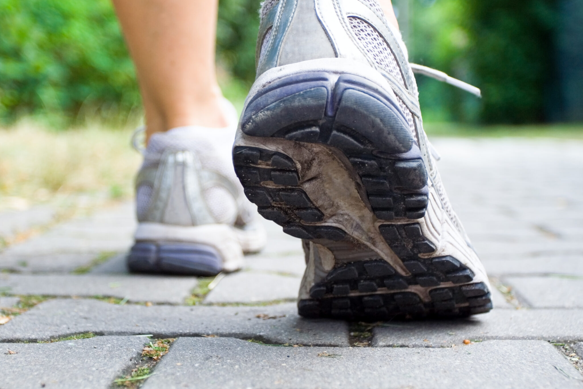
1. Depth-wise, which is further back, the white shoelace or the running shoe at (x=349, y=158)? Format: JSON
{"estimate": "white shoelace"}
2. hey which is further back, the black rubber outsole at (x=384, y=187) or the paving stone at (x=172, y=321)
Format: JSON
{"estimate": "paving stone"}
